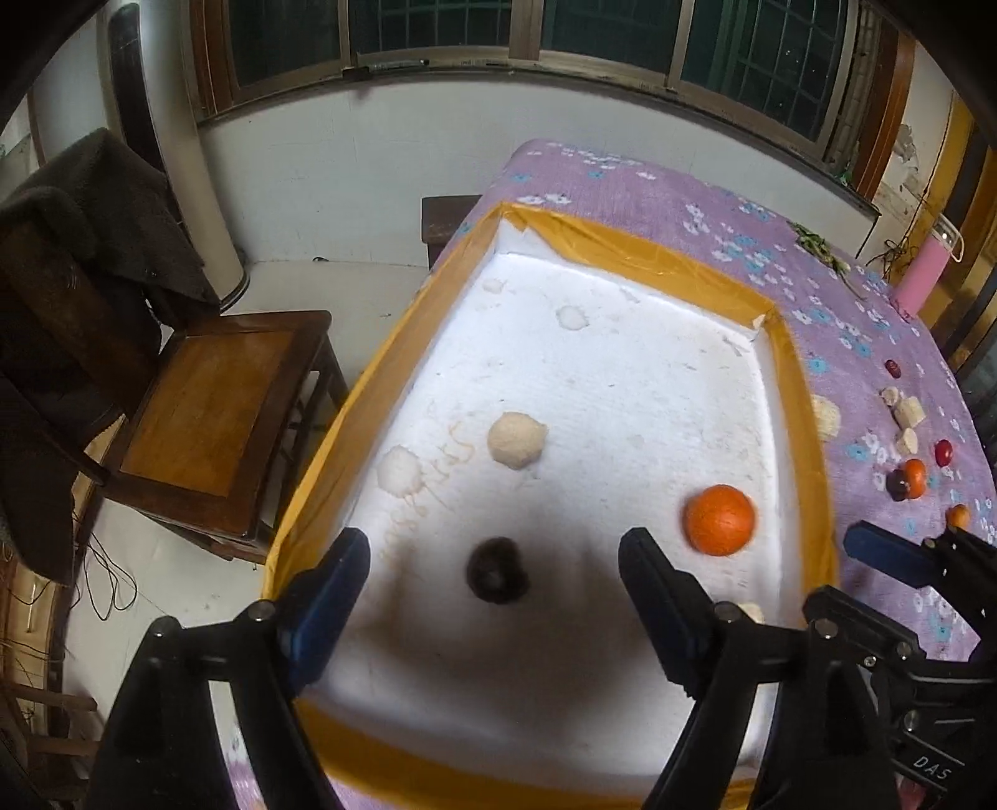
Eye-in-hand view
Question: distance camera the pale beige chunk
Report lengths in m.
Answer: 0.161

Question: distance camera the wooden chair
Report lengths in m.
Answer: 0.508

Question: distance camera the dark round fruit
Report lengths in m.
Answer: 0.132

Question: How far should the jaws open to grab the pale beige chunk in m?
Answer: 0.025

